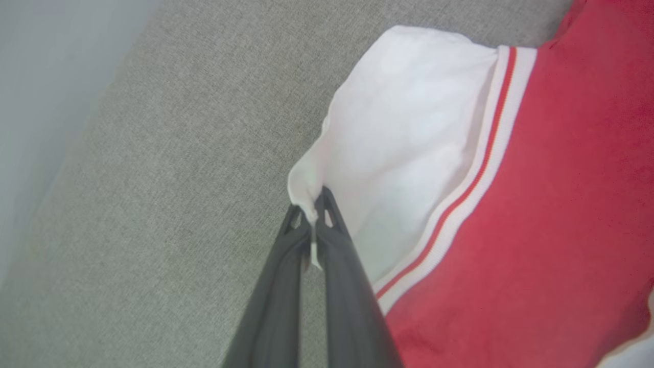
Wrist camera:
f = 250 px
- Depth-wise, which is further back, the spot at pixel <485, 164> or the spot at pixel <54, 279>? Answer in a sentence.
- The spot at pixel <54, 279> is the farther one.
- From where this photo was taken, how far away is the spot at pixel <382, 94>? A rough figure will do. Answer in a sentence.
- Its depth is about 14 centimeters.
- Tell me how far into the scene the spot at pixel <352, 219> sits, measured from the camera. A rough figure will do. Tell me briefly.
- About 14 centimeters from the camera.
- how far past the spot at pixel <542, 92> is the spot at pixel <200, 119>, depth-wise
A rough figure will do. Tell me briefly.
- Close to 3 centimeters.
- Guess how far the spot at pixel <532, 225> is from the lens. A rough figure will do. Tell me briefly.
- Approximately 13 centimeters.
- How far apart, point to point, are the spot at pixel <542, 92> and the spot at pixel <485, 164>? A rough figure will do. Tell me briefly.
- Looks like 5 centimeters.
